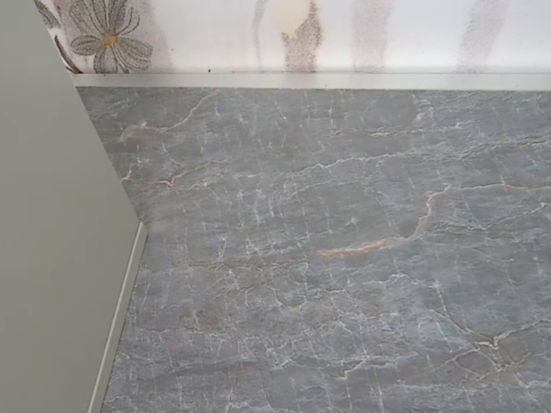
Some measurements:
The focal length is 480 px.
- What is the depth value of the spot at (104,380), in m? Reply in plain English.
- 0.364 metres.
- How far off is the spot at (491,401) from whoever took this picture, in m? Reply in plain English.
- It's roughly 0.370 metres from the lens.
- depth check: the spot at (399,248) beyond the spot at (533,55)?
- Nope
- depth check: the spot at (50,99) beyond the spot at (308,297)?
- Nope
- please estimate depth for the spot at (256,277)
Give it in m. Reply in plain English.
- I'd estimate 0.418 metres.
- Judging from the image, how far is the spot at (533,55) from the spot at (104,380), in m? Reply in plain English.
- About 0.484 metres, straight-line.
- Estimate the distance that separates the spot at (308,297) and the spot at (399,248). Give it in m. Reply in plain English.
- The distance is about 0.083 metres.
